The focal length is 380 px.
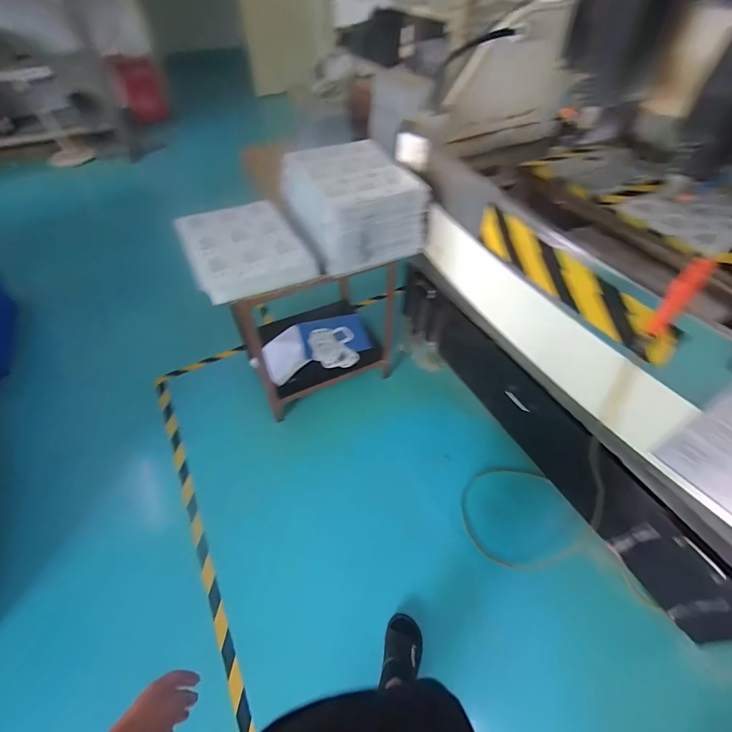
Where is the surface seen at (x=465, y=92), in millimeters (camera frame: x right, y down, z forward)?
(356, -982, 1360)

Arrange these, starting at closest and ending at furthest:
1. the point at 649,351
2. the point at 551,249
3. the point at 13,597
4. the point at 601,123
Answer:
1. the point at 649,351
2. the point at 551,249
3. the point at 13,597
4. the point at 601,123

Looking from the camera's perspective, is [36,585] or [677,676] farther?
[36,585]

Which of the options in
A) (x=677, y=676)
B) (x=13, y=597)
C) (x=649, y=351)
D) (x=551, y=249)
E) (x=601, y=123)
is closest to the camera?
(x=649, y=351)

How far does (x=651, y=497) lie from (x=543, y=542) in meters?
0.41

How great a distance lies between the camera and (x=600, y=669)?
1143mm

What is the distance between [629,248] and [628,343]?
54.8cm

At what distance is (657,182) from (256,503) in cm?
175.1

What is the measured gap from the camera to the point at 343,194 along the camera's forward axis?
1.07 m

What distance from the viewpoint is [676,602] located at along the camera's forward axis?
1069mm

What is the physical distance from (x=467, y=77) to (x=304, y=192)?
2.504 ft

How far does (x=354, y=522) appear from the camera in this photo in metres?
1.51

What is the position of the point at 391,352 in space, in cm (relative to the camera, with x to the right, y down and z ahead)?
(12.1, -6.4, 178.7)

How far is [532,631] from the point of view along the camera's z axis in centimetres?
124.6

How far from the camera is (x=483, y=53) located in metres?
1.29

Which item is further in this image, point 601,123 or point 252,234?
point 601,123

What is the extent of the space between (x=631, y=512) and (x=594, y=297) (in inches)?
28.35

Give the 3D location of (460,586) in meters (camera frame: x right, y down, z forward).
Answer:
(0.334, 0.777, 1.336)

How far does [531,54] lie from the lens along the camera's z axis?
1.31m

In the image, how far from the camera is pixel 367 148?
138.5 cm

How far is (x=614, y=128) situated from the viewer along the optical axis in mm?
1413

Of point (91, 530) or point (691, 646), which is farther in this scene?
point (91, 530)

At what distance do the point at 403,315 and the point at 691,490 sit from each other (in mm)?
1268
